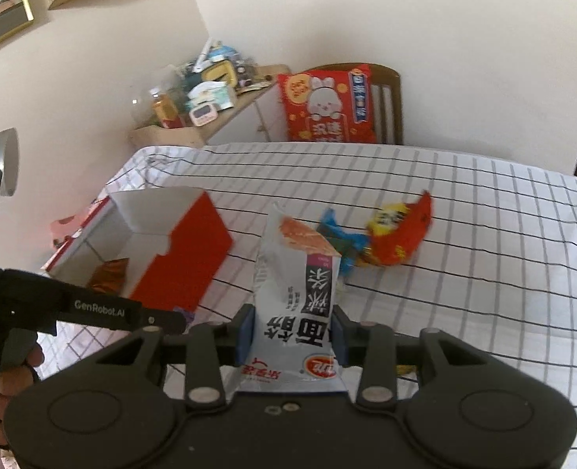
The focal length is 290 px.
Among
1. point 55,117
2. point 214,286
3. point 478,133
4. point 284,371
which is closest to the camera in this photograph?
point 284,371

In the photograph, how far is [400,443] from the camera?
1.60 inches

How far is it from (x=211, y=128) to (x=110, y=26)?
1.937ft

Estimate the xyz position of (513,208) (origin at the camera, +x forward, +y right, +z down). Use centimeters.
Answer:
(35.1, 34.3, -4.3)

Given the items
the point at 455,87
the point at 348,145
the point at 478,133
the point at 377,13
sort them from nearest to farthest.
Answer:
the point at 348,145 < the point at 377,13 < the point at 455,87 < the point at 478,133

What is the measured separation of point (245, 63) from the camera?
3.526 ft

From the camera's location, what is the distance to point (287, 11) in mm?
910

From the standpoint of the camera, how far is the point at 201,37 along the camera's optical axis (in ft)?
3.477

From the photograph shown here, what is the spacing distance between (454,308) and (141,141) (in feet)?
3.246

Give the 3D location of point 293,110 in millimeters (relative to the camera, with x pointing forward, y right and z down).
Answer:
(1073, 18, -485)

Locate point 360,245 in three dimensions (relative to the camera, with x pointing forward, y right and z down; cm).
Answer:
(34.8, 8.7, 1.3)

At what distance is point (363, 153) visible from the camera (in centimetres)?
54.8

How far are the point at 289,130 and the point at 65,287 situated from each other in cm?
113.1

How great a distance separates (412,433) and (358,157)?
545 mm

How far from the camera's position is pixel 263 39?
41.22 inches

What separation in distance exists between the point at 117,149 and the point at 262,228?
728mm

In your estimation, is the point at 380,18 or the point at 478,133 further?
the point at 478,133

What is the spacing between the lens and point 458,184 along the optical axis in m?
0.418

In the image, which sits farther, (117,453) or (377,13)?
(377,13)

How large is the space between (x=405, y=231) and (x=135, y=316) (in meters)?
0.269

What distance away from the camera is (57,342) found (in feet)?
1.340

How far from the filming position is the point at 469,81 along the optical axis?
2.676 ft
